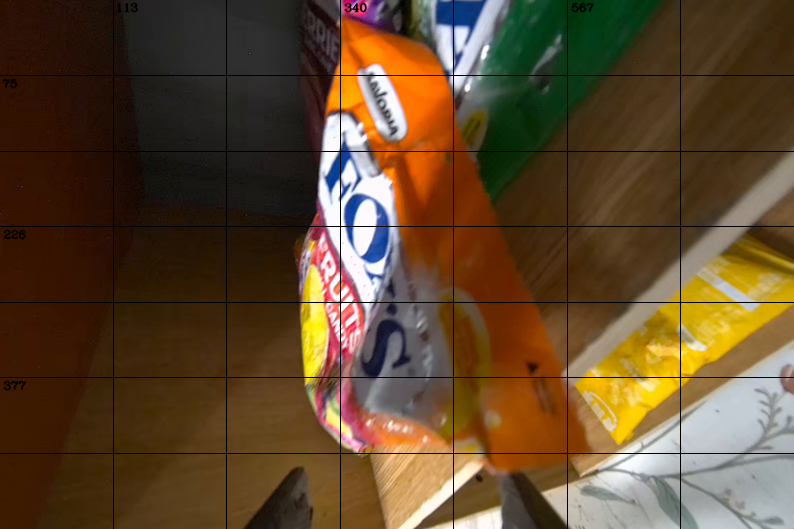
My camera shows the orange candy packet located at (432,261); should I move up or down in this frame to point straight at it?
Move the hand up.
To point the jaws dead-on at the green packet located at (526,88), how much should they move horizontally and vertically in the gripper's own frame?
Move the gripper 3.3 centimeters right and 9.3 centimeters up.
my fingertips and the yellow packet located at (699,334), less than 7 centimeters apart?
No.
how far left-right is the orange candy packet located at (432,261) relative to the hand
0.8 centimeters right to line up with the orange candy packet located at (432,261).
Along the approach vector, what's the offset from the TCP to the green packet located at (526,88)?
It's 4.0 centimeters.
